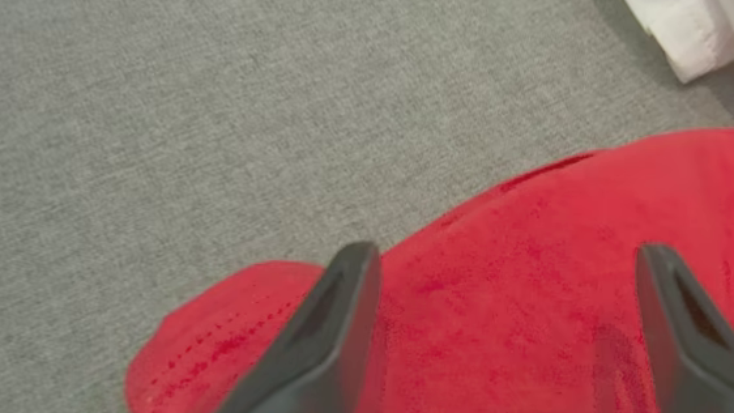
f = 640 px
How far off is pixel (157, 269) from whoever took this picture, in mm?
about 154 millimetres
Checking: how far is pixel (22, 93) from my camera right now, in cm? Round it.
about 18 centimetres
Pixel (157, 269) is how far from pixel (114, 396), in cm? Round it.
about 3 centimetres
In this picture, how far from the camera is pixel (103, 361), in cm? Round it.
about 14 centimetres
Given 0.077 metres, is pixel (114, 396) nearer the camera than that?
no
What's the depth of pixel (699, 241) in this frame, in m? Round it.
about 0.13 metres
